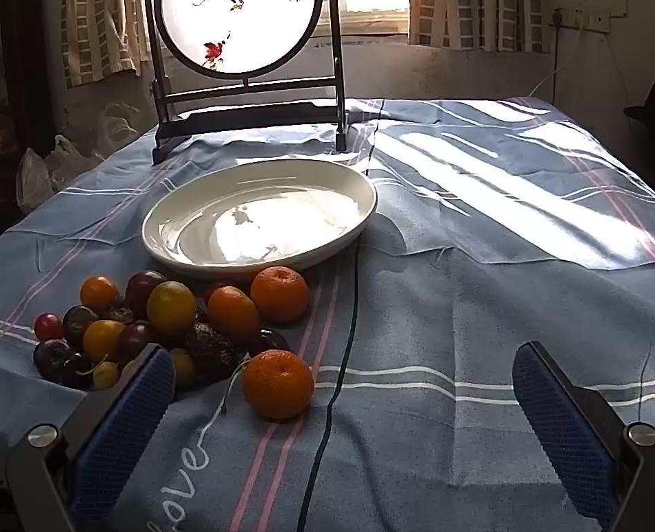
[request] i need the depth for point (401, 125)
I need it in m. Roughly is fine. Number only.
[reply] 0.77
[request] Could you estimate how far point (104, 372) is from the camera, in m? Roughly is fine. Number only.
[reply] 0.27
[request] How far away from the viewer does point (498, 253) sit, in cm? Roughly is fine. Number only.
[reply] 39
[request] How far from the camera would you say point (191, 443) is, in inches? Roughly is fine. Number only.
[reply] 9
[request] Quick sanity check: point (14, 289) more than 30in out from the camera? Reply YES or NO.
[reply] NO.
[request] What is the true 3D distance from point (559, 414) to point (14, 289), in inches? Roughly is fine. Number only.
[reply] 21
